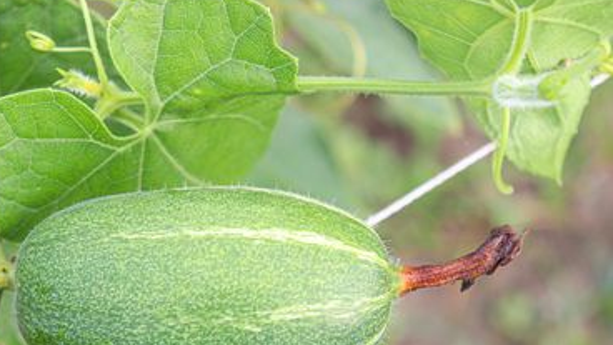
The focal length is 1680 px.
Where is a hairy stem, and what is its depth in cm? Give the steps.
Pixel: (390, 85)
Edges: (297, 84), (490, 89)
Size in the image = sqrt((490 - 297)**2 + (89 - 84)**2) = 193 px
Physical size ~ 3.6 cm
Distance = focal length * physical size / size in the image = 1680 * 3.6 / 193 = 31.3 cm
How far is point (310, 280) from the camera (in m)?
0.30
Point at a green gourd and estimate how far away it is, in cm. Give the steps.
Pixel: (205, 292)
Edges: (20, 297), (505, 262)
Size in the image = sqrt((505 - 20)**2 + (297 - 262)**2) = 486 px
Physical size ~ 8.7 cm
Distance = focal length * physical size / size in the image = 1680 * 8.7 / 486 = 30.1 cm
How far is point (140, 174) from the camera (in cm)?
33.7
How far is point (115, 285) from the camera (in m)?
0.30
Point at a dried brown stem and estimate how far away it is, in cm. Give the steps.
Pixel: (465, 264)
Edges: (400, 289), (523, 235)
Size in the image = sqrt((523 - 400)**2 + (289 - 235)**2) = 134 px
Physical size ~ 2.5 cm
Distance = focal length * physical size / size in the image = 1680 * 2.5 / 134 = 31.3 cm
